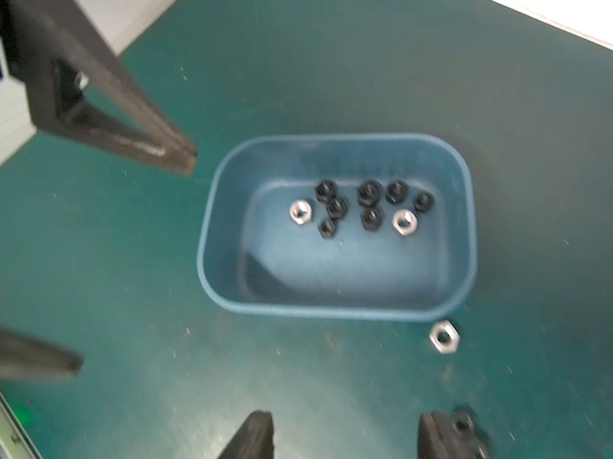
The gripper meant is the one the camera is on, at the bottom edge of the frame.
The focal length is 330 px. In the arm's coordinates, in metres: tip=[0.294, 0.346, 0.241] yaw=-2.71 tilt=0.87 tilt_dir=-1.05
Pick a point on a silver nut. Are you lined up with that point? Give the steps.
Silver nut: at (445, 337)
Going straight down, the gripper lands at: (362, 407)
Offset right in the image ≈ 0.081 m
Offset up in the image ≈ 0.059 m
Image right, in the arm's axes = (cos(yaw), sin(yaw)) = (cos(-2.71), sin(-2.71)) = (-0.908, -0.418)
Image up, in the arm's axes = (-sin(yaw), cos(yaw)) = (0.418, -0.908)
Move = offset right × image right + offset up × image up = 0.081 × (-0.908, -0.418) + 0.059 × (0.418, -0.908) = (-0.049, -0.087) m
New position = tip + move = (0.294, 0.346) + (-0.049, -0.087) = (0.245, 0.259) m
Distance to move = √((-0.049)² + (-0.087)²) = 0.100 m
Lined up (within 0.02 m)? 0.100 ≥ 0.02, so no
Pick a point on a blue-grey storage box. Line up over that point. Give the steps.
Blue-grey storage box: at (211, 244)
Going straight down, the gripper lands at: (362, 407)
Offset right in the image ≈ -0.143 m
Offset up in the image ≈ 0.134 m
Image right, in the arm's axes = (cos(yaw), sin(yaw)) = (cos(-2.71), sin(-2.71)) = (-0.908, -0.418)
Image up, in the arm's axes = (-sin(yaw), cos(yaw)) = (0.418, -0.908)
Move = offset right × image right + offset up × image up = -0.143 × (-0.908, -0.418) + 0.134 × (0.418, -0.908) = (0.186, -0.062) m
New position = tip + move = (0.294, 0.346) + (0.186, -0.062) = (0.480, 0.284) m
Distance to move = √(0.186² + (-0.062)²) = 0.196 m
Lined up to begin with (within 0.02 m)? 0.196 ≥ 0.02, so no
